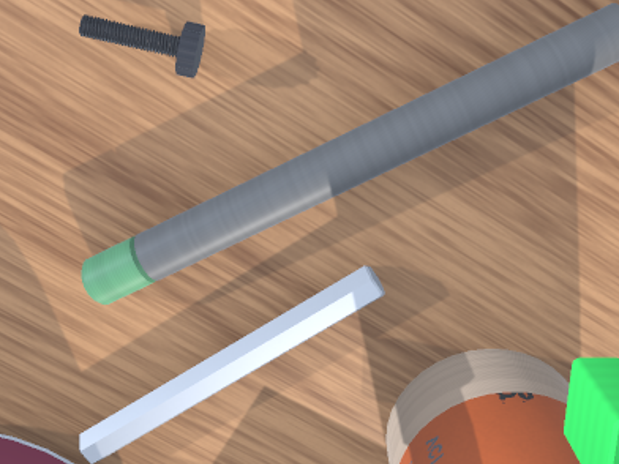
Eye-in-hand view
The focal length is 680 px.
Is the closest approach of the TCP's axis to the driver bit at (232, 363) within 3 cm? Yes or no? yes
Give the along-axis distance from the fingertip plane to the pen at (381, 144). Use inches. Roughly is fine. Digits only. 1
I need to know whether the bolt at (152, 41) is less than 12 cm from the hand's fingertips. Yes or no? yes
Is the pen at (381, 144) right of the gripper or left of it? right
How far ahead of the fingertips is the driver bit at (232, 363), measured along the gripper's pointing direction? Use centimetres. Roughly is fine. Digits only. 3
